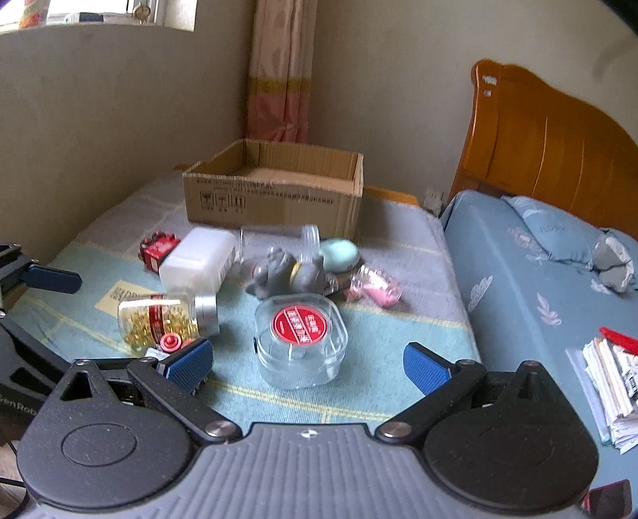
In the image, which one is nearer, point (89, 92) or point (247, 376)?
point (247, 376)

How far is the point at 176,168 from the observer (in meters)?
0.612

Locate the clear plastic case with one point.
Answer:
(301, 339)

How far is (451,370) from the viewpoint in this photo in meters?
0.091

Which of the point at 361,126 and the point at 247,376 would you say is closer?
the point at 247,376

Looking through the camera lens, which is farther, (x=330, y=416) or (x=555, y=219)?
(x=555, y=219)

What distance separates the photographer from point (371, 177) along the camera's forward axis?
135.0 centimetres

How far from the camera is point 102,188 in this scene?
0.462 metres

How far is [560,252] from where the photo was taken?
706 mm

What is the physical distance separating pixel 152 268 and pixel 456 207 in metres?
1.125

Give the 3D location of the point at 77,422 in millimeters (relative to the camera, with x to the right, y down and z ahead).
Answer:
(-52, 34, 45)

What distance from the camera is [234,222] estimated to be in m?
0.415

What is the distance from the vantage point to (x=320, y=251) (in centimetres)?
36.3

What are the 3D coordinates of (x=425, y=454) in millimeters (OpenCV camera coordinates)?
(23, 35, 47)

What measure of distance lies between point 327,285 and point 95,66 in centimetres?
54.9

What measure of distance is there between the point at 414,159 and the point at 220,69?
931mm

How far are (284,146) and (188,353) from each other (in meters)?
0.547

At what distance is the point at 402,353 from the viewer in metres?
0.273
